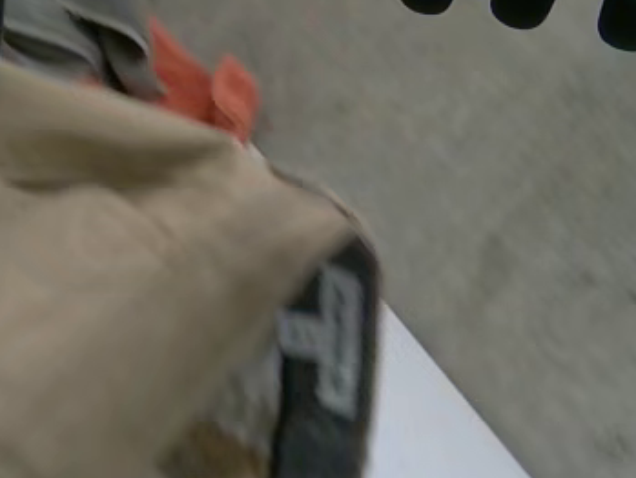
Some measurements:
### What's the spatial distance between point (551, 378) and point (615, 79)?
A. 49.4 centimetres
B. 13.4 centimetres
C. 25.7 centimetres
C

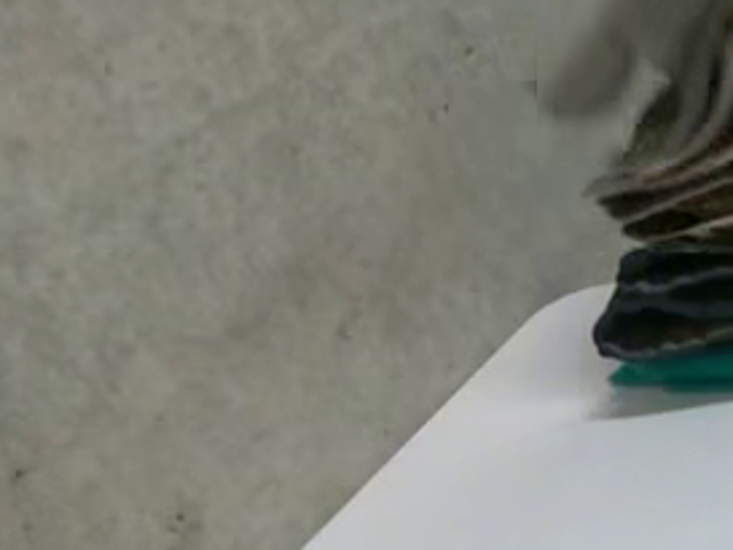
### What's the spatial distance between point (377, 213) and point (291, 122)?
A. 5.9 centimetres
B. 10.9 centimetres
B

